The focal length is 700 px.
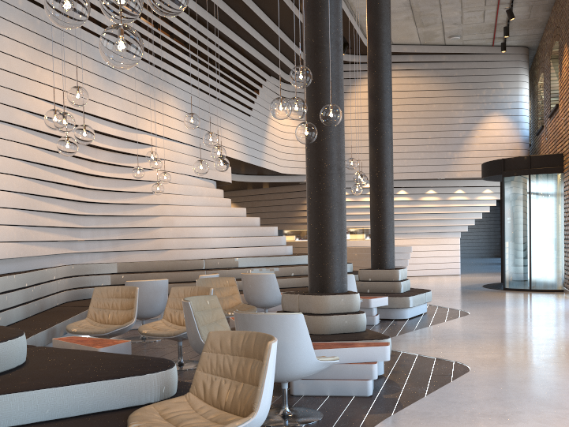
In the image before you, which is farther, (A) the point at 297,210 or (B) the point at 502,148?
(A) the point at 297,210

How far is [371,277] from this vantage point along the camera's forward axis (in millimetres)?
10660

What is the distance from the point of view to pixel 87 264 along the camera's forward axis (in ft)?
34.4

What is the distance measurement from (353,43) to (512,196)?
5.70m

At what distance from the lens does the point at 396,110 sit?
740 inches

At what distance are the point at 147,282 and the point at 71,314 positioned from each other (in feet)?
3.24

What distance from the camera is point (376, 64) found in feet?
35.6

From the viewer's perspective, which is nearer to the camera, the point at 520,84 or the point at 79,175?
the point at 79,175

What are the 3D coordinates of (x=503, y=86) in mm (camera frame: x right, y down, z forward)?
(5803, -3355, 18694)

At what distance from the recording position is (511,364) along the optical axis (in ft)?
21.1

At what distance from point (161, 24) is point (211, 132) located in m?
4.50

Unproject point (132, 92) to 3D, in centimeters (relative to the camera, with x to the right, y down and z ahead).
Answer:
(-219, -174, 1027)

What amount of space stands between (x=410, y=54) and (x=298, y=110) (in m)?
14.2

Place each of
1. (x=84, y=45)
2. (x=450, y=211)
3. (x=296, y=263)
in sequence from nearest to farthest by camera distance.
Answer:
(x=84, y=45) < (x=296, y=263) < (x=450, y=211)

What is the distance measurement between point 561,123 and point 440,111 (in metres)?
4.85

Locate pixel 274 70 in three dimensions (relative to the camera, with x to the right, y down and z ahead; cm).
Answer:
(-24, -342, 1708)

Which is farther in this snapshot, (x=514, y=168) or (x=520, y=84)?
(x=520, y=84)

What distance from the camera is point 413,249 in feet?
65.7

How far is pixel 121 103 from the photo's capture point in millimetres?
9915

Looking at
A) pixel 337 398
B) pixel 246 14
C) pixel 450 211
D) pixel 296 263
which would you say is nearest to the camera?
pixel 337 398

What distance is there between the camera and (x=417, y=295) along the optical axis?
10193 mm

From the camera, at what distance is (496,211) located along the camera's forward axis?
34608mm

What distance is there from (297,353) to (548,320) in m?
6.25
